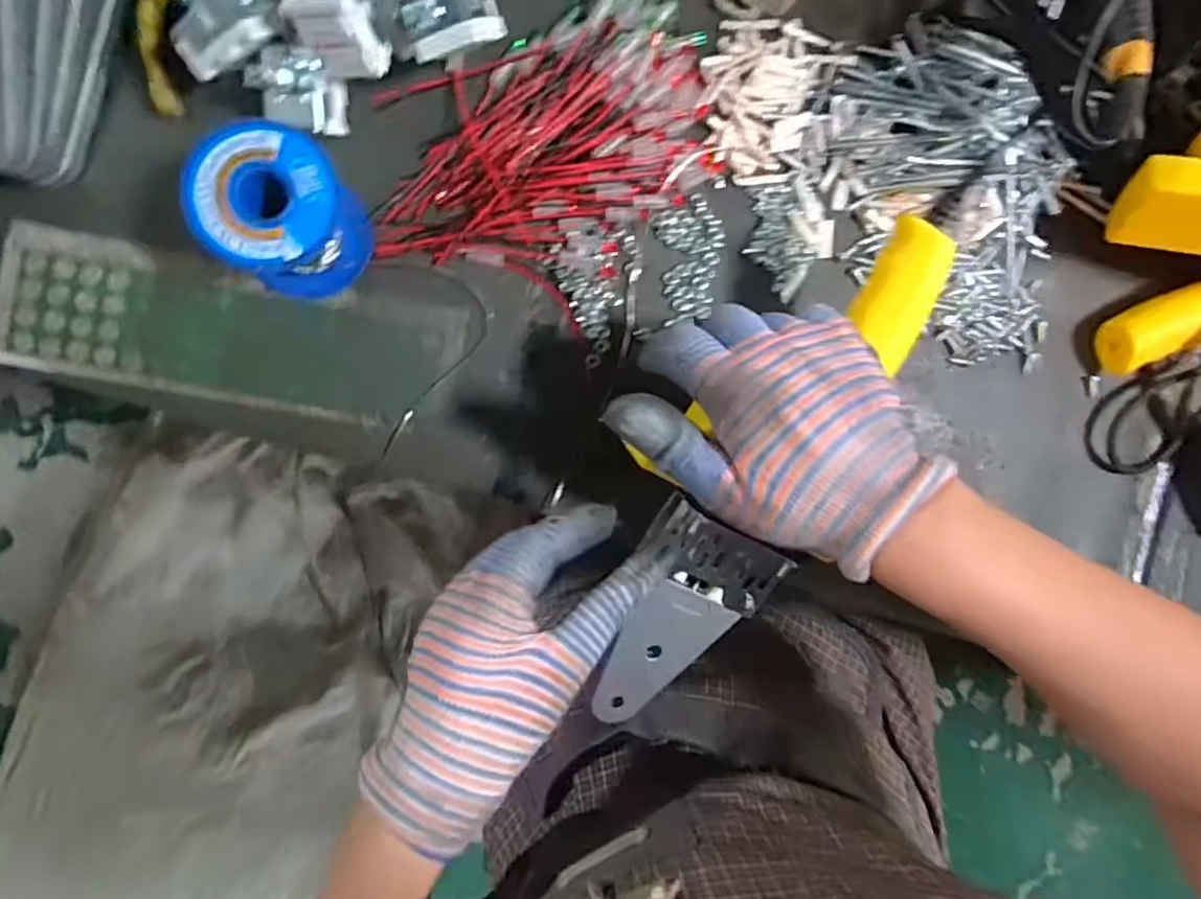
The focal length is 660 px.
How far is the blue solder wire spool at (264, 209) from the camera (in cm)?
30.8
